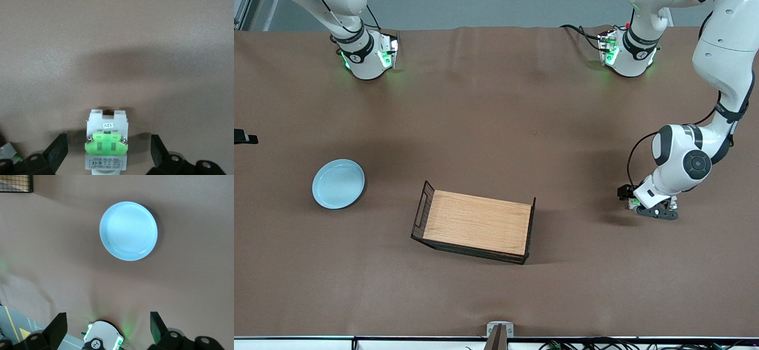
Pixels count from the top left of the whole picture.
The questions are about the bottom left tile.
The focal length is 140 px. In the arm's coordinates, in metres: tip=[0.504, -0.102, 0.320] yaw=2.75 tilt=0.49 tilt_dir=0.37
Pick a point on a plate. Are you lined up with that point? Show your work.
Plate: pixel (129, 231)
Where the gripper would land: (150, 240)
Error right in the image ≈ -0.070 m
Error up in the image ≈ 0.023 m
Image right, in the arm's axes = (cos(yaw), sin(yaw)) = (cos(2.75), sin(2.75)) = (-0.924, 0.382)
Image up, in the arm's axes = (-sin(yaw), cos(yaw)) = (-0.382, -0.924)
Move = error right · image right + error up · image up = -0.070 · (-0.924, 0.382) + 0.023 · (-0.382, -0.924) = (0.056, -0.048) m
Goal = tip + move = (0.504, -0.102) + (0.056, -0.048) = (0.560, -0.150) m
Distance to move = √(0.056² + (-0.048)²) = 0.074 m
Lined up (within 0.02 m)? 0.074 ≥ 0.02, so no
